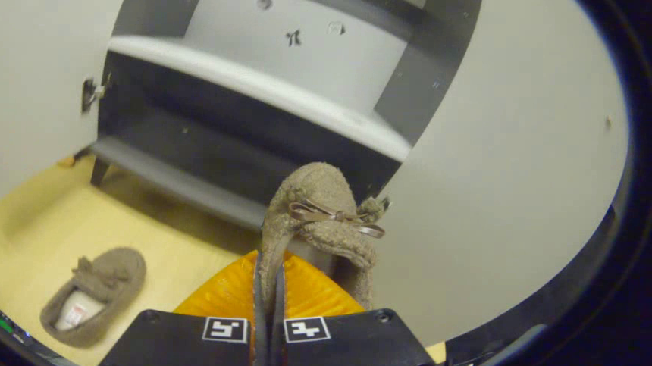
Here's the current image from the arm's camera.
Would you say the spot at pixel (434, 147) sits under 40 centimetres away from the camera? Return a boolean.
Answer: true
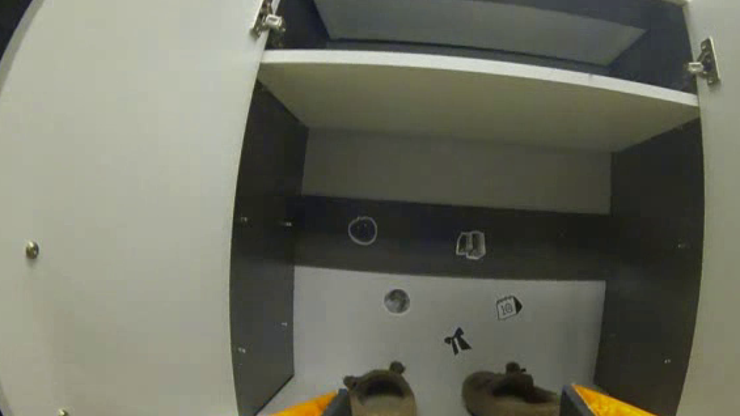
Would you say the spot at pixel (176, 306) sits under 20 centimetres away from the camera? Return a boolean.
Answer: false
